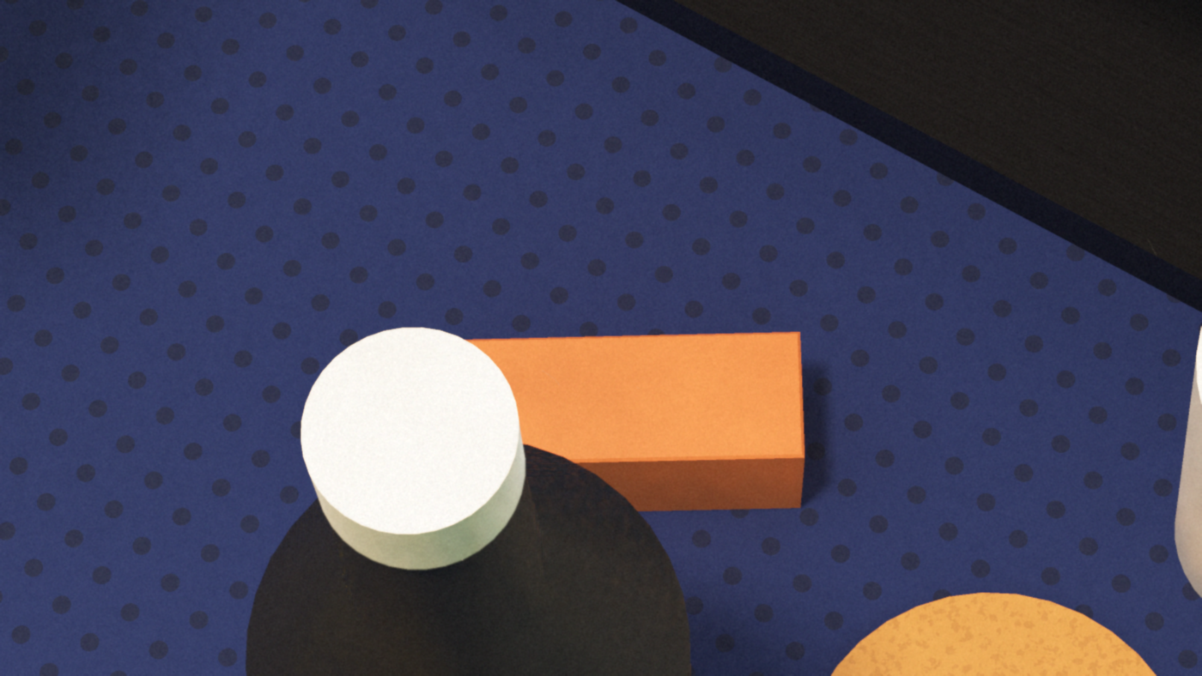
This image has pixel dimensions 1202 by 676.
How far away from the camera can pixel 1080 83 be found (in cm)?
77.6

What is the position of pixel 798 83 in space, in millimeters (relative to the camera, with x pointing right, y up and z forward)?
(47, 61, 789)

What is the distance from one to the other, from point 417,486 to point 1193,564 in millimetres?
329

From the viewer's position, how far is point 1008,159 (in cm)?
77.0

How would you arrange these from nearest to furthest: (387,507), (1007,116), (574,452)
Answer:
1. (387,507)
2. (574,452)
3. (1007,116)

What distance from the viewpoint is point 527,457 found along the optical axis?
551mm

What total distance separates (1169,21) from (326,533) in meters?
0.328

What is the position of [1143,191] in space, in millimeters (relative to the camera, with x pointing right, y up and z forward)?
(127, 34, 766)

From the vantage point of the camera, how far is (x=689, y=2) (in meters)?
0.787

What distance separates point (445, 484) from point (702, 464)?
28.4cm

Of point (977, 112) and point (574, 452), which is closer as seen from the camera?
point (574, 452)

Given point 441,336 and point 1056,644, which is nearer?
point 441,336

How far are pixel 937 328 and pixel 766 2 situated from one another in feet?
0.292

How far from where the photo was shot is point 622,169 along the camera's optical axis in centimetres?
79.1

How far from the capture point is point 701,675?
2.447 ft

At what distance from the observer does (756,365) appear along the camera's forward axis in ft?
2.399

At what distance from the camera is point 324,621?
519 millimetres

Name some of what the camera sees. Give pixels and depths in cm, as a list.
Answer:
- block (666, 413): 72.8 cm
